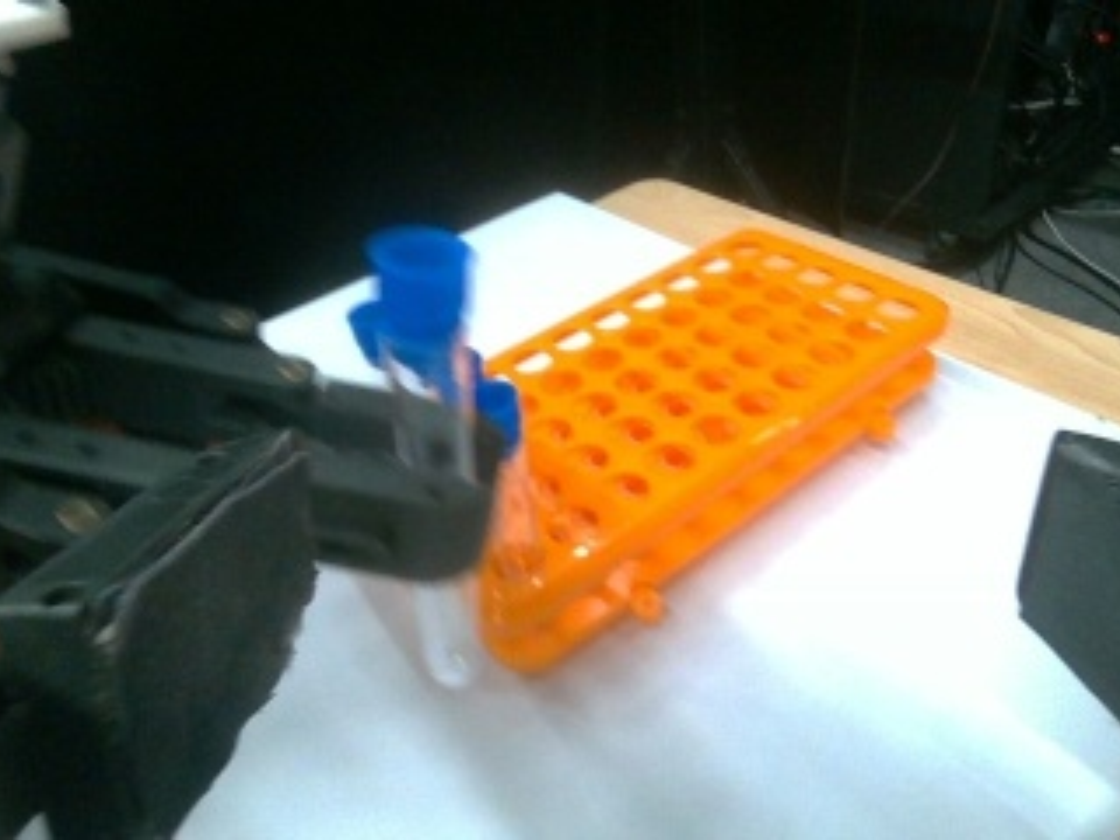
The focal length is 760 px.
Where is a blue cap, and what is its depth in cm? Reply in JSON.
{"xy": [421, 257], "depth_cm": 12.3}
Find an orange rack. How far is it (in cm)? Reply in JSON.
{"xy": [750, 358], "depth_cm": 32.4}
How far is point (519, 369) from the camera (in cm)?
36.2
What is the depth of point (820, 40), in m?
1.346
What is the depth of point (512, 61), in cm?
127.7
